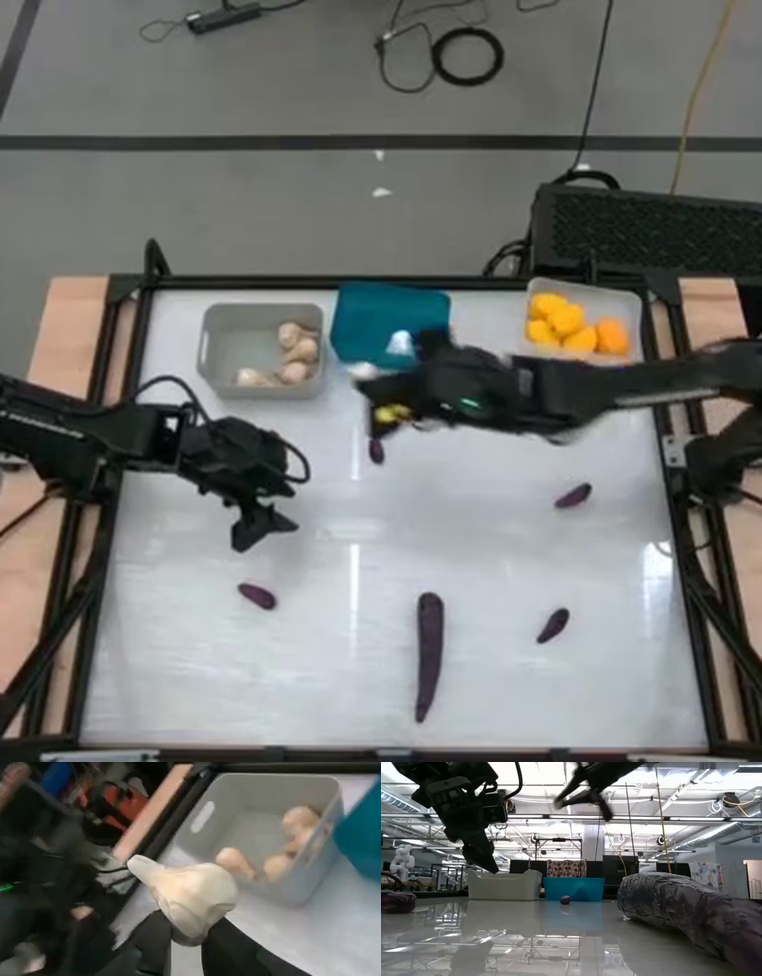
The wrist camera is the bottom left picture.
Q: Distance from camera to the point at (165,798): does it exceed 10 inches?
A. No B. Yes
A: B
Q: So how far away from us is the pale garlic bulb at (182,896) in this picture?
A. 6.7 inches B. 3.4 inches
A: B
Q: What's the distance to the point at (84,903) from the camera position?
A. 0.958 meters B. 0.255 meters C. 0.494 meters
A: C
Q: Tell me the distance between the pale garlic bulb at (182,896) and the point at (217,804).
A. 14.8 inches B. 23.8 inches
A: A
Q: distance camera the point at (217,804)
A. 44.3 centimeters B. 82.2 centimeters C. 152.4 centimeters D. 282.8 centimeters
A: A
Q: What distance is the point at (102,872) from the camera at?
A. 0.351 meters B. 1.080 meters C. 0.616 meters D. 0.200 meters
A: C
